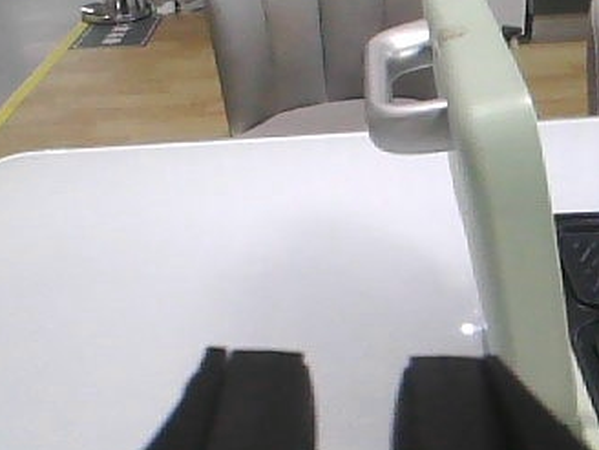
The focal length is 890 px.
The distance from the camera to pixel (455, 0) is 47.4cm.
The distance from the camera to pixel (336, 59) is 176.8cm.
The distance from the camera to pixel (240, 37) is 162.1cm.
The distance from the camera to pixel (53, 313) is 67.9cm.
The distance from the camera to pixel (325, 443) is 53.5cm.
